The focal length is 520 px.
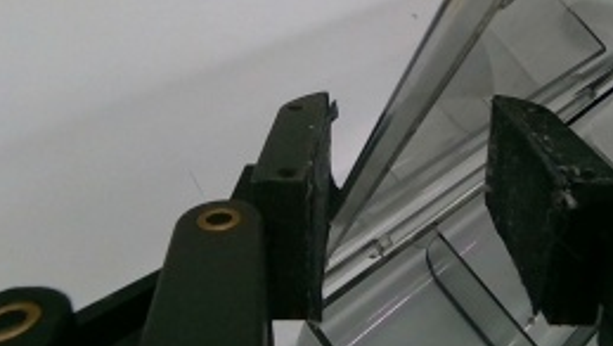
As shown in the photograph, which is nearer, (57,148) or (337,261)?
(337,261)

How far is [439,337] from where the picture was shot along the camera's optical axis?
7.54 inches

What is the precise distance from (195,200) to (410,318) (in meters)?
0.095

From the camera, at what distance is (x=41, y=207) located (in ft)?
0.667

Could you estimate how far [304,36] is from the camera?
0.261 m

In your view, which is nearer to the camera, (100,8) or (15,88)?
(15,88)

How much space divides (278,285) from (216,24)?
20.1 cm

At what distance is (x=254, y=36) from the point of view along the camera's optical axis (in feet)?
0.844

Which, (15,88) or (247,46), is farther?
(247,46)

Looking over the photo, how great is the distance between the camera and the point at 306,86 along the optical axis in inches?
9.64

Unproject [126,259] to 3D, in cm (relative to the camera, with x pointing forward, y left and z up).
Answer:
(19.7, 6.4, -3.1)

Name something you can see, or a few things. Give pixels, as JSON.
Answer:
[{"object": "lid", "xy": [521, 24]}]

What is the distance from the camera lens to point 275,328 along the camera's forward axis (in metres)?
0.190

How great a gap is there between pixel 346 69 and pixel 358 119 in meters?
0.030

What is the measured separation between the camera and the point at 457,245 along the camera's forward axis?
0.691 ft

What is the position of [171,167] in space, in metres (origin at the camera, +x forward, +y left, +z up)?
(0.216, 0.054, 0.003)

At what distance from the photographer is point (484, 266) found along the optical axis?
0.208 metres

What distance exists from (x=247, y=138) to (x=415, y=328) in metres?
0.104
